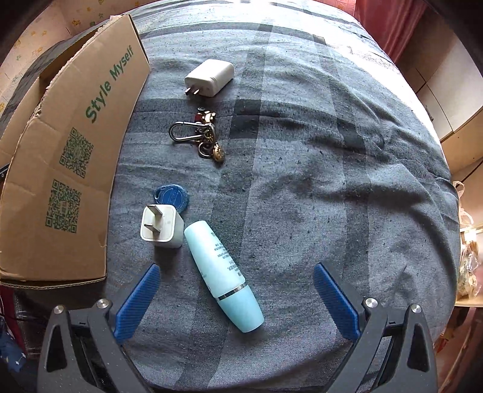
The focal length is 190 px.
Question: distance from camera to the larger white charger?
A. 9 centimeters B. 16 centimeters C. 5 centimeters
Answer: B

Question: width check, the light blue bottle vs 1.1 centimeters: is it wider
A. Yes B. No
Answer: A

